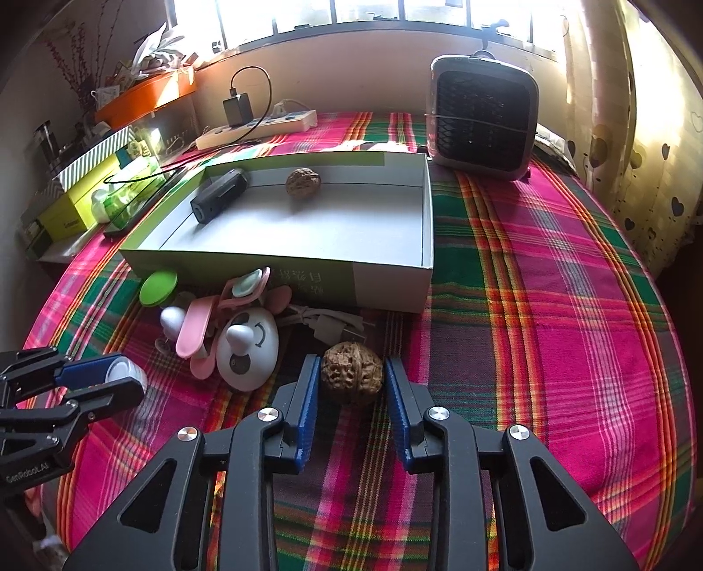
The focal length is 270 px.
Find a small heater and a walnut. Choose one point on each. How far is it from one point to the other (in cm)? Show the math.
Small heater: at (482, 106), depth ≈ 18.6 cm
Walnut: at (352, 371), depth ≈ 10.6 cm
Gap across the image ≈ 24.2 cm
Depth gap = 18.6 - 10.6 = 8.0 cm
Total distance = sqrt(gap across the image^2 + depth gap^2) = sqrt(24.2^2 + 8.0^2) = 25.5 cm
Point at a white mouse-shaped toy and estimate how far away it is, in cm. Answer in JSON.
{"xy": [247, 344], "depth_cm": 11.9}
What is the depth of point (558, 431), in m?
0.092
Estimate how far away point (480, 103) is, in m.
0.185
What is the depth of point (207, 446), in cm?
6.4
